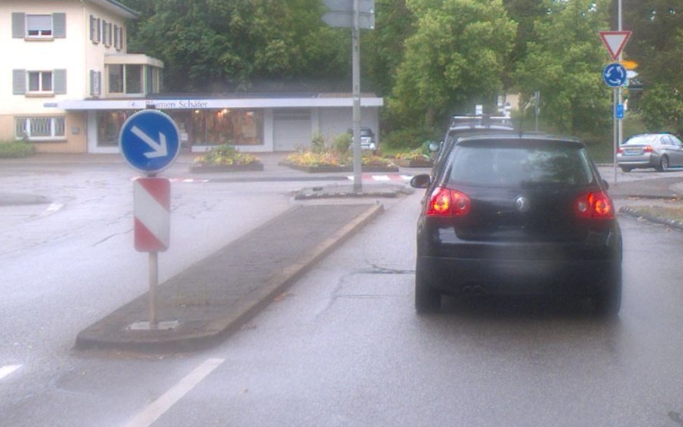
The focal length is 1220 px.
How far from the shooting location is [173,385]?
7496 mm

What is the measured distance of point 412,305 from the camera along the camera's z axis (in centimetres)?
1054

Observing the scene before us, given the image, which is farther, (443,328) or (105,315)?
(105,315)

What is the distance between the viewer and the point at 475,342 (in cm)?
891

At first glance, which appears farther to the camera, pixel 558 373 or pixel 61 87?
pixel 61 87

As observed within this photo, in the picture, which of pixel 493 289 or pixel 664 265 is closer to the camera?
pixel 493 289

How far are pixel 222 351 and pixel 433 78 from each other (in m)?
56.7

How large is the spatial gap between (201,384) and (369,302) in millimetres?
3674

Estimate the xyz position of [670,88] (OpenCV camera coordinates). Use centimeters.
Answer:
(1961, -707, 7102)

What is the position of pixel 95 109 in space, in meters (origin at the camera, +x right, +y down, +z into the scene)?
(-14.17, -5.82, 72.65)

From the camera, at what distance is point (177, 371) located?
8.36 metres

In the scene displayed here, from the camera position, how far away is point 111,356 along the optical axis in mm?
8405

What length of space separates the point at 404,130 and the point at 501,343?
6667cm

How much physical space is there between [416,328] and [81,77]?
221 feet

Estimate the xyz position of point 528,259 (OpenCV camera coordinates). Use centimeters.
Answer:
(145, 34, 944)

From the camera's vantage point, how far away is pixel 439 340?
8.97 meters

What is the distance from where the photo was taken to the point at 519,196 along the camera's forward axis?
947cm

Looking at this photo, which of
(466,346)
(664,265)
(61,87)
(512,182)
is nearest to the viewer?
(466,346)

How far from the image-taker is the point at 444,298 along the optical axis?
9.81 metres

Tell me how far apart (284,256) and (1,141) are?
2523 inches

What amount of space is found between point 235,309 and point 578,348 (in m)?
2.67

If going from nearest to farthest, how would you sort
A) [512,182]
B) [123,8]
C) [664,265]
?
[512,182] < [664,265] < [123,8]

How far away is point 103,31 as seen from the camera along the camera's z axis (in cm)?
7905
